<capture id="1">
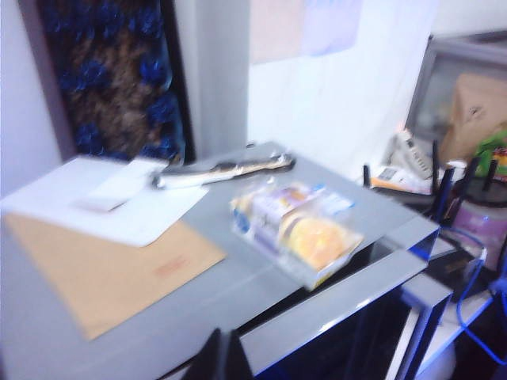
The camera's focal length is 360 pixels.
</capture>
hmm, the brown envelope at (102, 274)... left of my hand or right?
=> Left
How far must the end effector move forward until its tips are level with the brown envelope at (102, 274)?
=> 19.8 cm
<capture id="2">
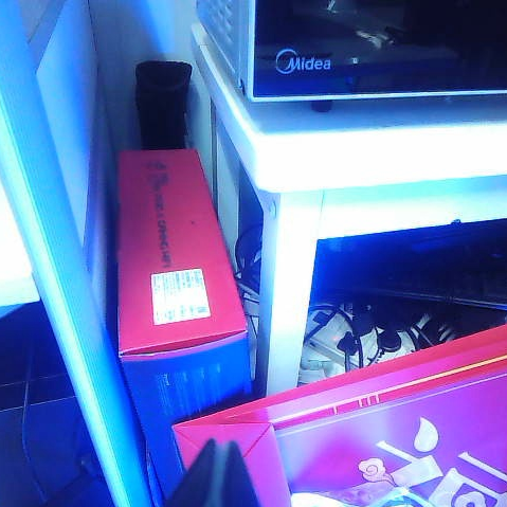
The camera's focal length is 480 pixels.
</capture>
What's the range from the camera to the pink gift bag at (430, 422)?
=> 47.4 cm
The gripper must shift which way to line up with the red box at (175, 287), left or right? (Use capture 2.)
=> Left
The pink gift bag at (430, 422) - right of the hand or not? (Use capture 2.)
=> Yes
